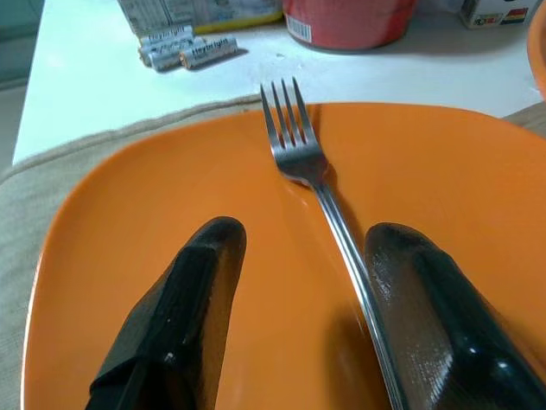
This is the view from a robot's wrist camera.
> Report the depth value at the point at x=358, y=33.
a: 10 in
b: 5 in
a
> Need to know the nearer one: the point at x=316, y=57 or the point at x=361, y=216.
a: the point at x=316, y=57
b: the point at x=361, y=216
b
> From where this photo was taken, how far away is the point at x=47, y=272?
a: 6 in
b: 9 in
c: 15 in
a
